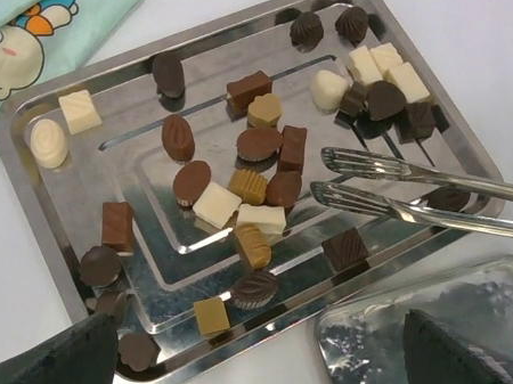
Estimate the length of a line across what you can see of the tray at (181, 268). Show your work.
Real size ≈ 34.5 cm
Opposite edges: (48, 265), (427, 68)
Size in the image = √((427 − 48)² + (265 − 68)²) = 427 px
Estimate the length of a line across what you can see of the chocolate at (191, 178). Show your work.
Real size ≈ 3.7 cm
Opposite edges: (176, 201), (204, 162)
Size in the image = √((204 − 176)² + (201 − 162)²) = 48 px
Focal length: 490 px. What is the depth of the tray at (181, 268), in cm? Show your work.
Distance from the camera = focal length × real size / size in the image = 490 × 34.5 / 427 = 39.6 cm
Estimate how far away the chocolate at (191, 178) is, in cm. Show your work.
Distance from the camera = focal length × real size / size in the image = 490 × 3.7 / 48 = 37.8 cm
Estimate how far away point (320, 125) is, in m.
0.407
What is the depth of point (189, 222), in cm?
37.3
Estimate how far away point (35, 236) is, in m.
0.352
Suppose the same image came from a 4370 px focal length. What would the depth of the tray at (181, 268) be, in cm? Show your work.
Distance from the camera = focal length × real size / size in the image = 4370 × 34.5 / 427 = 353.1 cm
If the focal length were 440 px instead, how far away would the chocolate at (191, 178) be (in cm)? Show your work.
Distance from the camera = focal length × real size / size in the image = 440 × 3.7 / 48 = 33.9 cm
